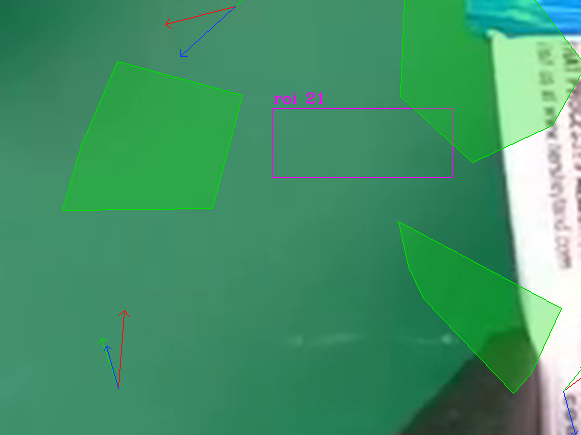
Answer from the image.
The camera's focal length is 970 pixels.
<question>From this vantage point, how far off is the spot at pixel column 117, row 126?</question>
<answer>Approx. 17 cm</answer>
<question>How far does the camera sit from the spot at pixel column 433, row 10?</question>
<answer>Approx. 16 cm</answer>
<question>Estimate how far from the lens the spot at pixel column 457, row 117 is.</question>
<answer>Approx. 16 cm</answer>
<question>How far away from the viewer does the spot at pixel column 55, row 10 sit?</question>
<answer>Approx. 18 cm</answer>
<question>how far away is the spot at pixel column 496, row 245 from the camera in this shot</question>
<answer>Approx. 16 cm</answer>
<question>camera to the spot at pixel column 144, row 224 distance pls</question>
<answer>Approx. 17 cm</answer>
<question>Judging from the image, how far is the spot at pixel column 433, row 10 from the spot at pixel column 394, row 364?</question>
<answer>Approx. 6 cm</answer>
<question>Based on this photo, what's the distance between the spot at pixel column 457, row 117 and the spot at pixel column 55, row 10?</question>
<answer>Approx. 7 cm</answer>
